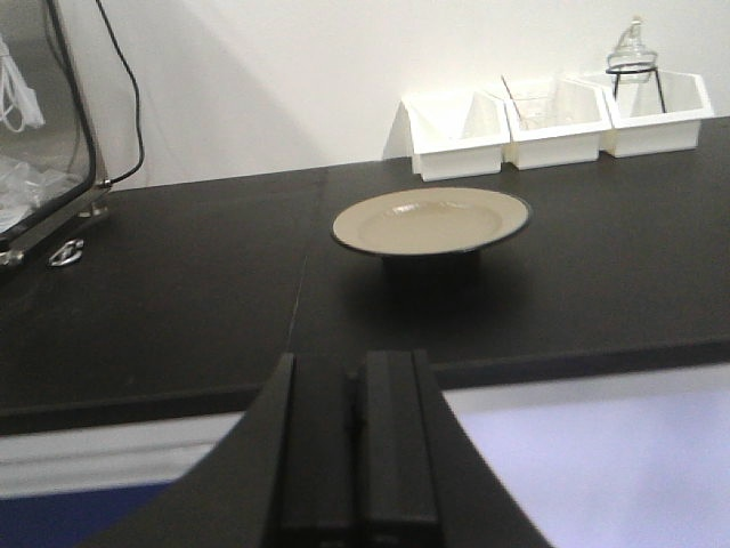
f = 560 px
* **depth at point 503,21:** 106.1 cm.
* **depth gap point 378,110 vs point 58,239:** 23.7 cm.
* **depth order point 242,411 vs point 348,408 - farther:** Point 242,411.
* **point 350,389 range from camera:** 10.5 cm.
* **point 49,35 camera range:** 95.0 cm.
* **distance between point 350,389 and point 378,110:** 106.3 cm.
